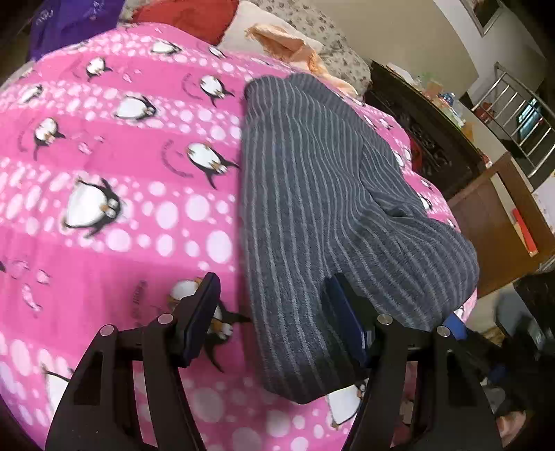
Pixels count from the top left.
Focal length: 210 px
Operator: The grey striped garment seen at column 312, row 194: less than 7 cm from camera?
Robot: No.
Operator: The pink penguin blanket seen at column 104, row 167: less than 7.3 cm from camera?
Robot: No.
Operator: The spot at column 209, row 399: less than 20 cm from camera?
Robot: Yes.
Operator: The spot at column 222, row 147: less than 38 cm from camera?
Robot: Yes.
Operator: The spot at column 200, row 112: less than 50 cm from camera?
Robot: Yes.
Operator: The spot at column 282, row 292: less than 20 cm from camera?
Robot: Yes.
